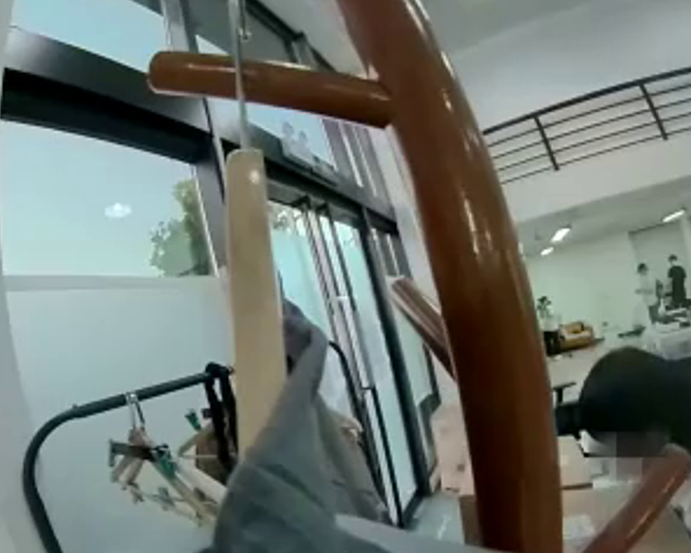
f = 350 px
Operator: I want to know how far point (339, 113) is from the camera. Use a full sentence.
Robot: The range from the camera to point (339, 113) is 0.128 meters.
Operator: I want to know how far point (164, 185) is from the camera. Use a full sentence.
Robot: The range from the camera to point (164, 185) is 1.307 meters.
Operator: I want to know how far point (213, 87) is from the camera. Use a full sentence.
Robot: The range from the camera to point (213, 87) is 0.123 meters.
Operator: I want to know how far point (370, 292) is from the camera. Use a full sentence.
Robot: The range from the camera to point (370, 292) is 2.838 meters.
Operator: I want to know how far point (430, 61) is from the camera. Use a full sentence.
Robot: The range from the camera to point (430, 61) is 0.124 meters.
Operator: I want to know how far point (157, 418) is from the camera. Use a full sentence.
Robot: The range from the camera to point (157, 418) is 0.887 meters.
